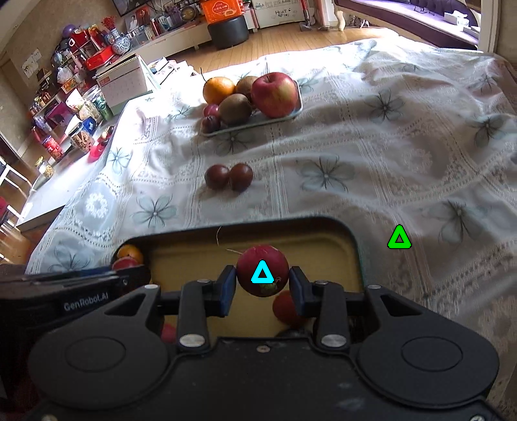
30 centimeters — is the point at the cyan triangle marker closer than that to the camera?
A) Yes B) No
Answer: A)
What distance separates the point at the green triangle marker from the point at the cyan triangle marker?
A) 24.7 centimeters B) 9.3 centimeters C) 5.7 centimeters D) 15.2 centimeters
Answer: D)
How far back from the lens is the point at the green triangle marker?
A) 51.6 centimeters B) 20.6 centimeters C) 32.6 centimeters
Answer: B)
